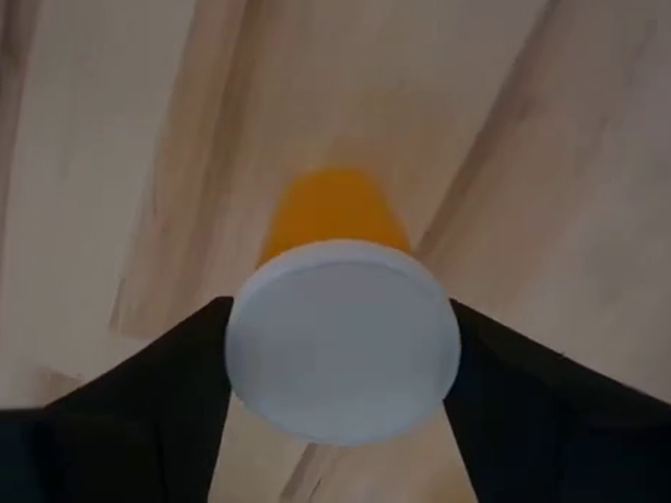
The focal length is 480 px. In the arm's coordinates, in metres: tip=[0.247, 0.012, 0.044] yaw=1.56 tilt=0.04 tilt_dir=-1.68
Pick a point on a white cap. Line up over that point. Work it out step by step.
White cap: pixel (342, 331)
Where the gripper would land: (339, 325)
Gap right in the picture ≈ 0.000 m
Gap up in the picture ≈ 0.011 m
Picture right, in the arm's axes = (cos(yaw), sin(yaw)) = (cos(1.56), sin(1.56)) = (0.011, 1.000)
Picture up, in the arm's axes = (-sin(yaw), cos(yaw)) = (-1.000, 0.011)
Move = gap right × picture right + gap up × picture up = 0.000 × (0.011, 1.000) + 0.011 × (-1.000, 0.011) = (-0.011, 0.000) m
Goal = tip + move = (0.247, 0.012) + (-0.011, 0.000) = (0.236, 0.012) m
Length of the move = √((-0.011)² + 0.000²) = 0.011 m
Lined up already (within 0.02 m)? 0.011 < 0.02, so yes
